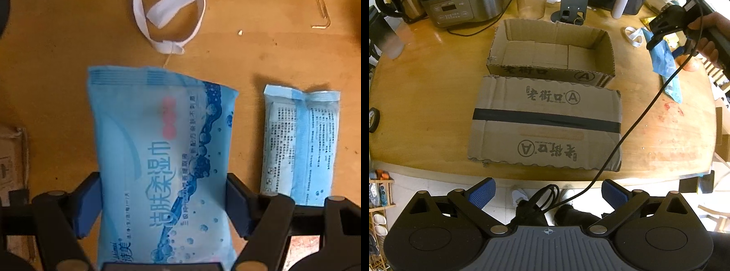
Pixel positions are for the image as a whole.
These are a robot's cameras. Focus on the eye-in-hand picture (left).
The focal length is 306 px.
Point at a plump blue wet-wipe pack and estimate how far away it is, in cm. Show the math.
Pixel: (162, 157)
Endpoints: (98, 166), (227, 168)
Size in pixels = sqrt((227 - 98)^2 + (168 - 166)^2) = 129 px
Actual size ≈ 5.6 cm
Distance = focal length * actual size / size in pixels = 306 * 5.6 / 129 = 13.3 cm
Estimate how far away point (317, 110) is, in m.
0.234
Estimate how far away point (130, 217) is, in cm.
12.8
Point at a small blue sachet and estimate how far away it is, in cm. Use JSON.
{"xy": [300, 140], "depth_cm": 22.8}
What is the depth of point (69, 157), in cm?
25.5
